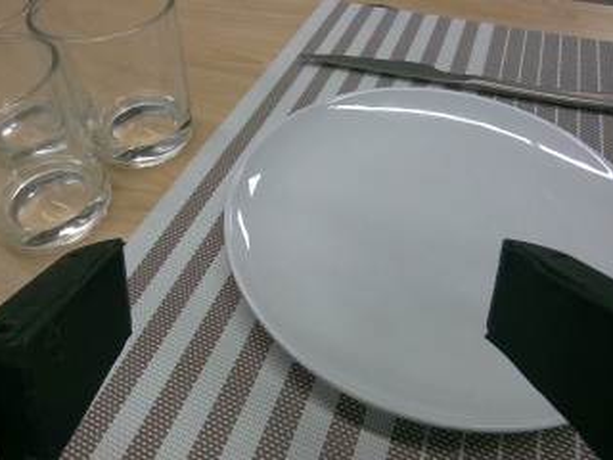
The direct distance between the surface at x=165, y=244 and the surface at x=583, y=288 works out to 7.2 inches.
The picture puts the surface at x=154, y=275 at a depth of 7.9 inches.
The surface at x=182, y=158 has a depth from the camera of 10.0 inches.
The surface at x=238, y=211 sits 8.2 inches from the camera.
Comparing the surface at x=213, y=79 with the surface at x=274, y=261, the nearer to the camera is the surface at x=274, y=261.
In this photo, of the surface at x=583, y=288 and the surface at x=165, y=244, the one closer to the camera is the surface at x=583, y=288.
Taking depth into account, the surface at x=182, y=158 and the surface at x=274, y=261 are 4.0 inches apart.
